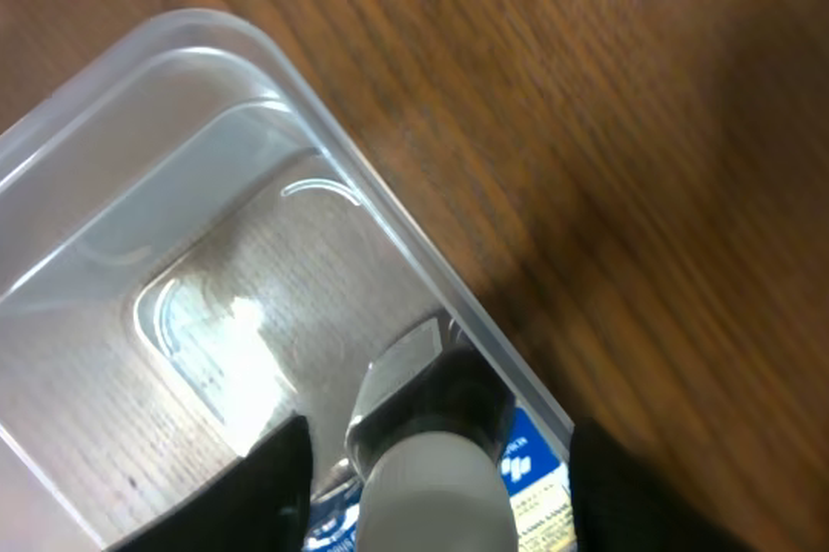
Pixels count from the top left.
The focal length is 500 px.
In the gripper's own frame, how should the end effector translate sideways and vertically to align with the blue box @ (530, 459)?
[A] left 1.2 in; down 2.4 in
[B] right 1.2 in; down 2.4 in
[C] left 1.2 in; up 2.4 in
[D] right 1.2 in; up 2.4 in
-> [B] right 1.2 in; down 2.4 in
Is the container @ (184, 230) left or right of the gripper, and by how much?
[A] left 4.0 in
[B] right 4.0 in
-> [A] left 4.0 in
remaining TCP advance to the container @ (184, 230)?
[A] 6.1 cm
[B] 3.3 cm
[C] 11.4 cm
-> [C] 11.4 cm
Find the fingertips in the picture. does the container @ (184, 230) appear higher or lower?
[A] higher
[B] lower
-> [A] higher
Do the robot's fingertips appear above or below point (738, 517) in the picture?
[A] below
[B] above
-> [B] above
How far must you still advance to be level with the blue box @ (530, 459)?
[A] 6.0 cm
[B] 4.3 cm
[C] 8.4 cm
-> [A] 6.0 cm
